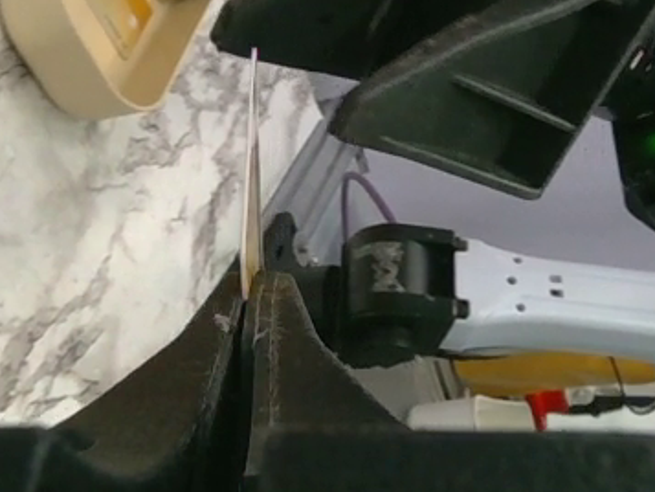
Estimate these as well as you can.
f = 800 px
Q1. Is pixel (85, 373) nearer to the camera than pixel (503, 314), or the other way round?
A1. Pixel (85, 373).

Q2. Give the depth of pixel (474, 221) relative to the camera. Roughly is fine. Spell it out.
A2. Eight hundred fifty-nine millimetres.

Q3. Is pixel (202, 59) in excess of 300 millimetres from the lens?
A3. Yes.

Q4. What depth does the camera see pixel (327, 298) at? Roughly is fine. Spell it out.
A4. Five hundred thirty-eight millimetres.

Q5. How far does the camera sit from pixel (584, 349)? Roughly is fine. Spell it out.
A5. Five hundred thirty-four millimetres.

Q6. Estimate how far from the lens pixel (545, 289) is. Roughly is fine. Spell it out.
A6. Five hundred nineteen millimetres.

